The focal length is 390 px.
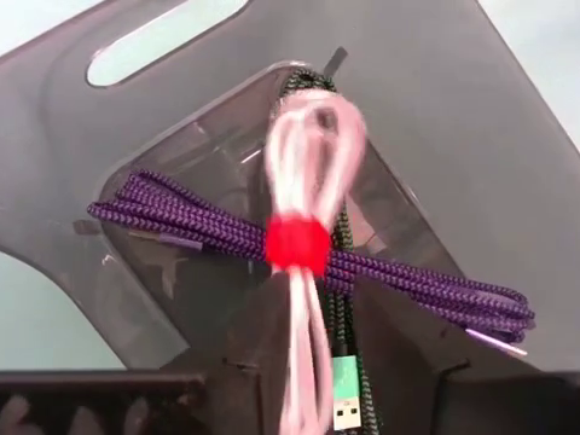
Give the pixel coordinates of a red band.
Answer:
(297, 245)

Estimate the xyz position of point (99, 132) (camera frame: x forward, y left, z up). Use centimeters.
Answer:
(18.7, 9.2, 4.1)

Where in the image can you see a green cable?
(348, 363)

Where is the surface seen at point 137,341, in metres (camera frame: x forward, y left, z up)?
(0.182, 0.072, -0.058)

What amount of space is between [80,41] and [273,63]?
0.318ft

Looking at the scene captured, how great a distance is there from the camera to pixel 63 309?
0.578 ft

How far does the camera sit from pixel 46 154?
0.579 feet

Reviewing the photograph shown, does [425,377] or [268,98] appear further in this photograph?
[268,98]

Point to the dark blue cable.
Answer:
[406,278]

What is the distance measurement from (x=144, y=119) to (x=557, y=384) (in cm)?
19.6

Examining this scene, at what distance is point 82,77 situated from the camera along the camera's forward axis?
18.9 centimetres

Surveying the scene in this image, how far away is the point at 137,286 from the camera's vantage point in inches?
7.28

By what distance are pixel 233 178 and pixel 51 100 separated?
0.09 meters

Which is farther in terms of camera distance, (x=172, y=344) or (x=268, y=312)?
(x=172, y=344)

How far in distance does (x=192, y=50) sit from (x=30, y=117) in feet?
0.28

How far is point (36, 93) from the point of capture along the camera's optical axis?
0.18 metres

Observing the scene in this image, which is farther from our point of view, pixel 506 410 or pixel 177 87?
pixel 177 87

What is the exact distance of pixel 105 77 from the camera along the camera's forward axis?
19.2cm

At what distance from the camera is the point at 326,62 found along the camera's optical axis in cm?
22.2

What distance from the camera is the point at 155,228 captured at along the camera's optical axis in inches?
7.12
